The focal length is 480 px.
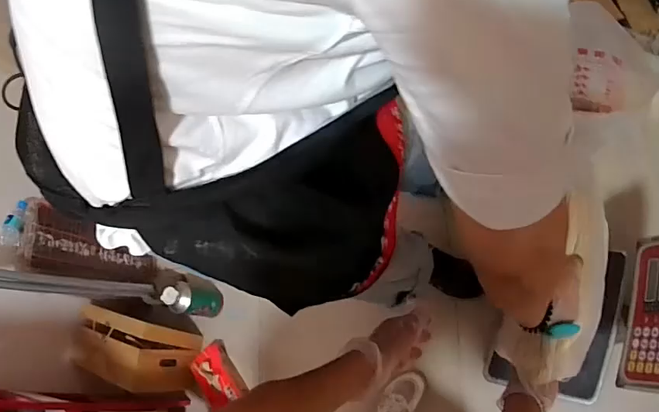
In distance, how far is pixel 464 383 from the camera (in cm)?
111.1

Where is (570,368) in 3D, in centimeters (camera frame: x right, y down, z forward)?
(35.4, 22.2, 58.4)

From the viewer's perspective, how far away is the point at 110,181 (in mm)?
346

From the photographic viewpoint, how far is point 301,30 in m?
0.24

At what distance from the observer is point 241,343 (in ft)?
4.81

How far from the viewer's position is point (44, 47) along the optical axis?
0.25m

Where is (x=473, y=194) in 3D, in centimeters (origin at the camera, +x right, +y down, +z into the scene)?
(8.7, -0.5, 27.7)

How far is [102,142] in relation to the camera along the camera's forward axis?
309 mm

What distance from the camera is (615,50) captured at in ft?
2.54

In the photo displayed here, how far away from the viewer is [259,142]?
0.37 meters

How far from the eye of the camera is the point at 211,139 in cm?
34.4

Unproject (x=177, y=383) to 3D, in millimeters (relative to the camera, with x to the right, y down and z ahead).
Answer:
(-464, 589, 1435)
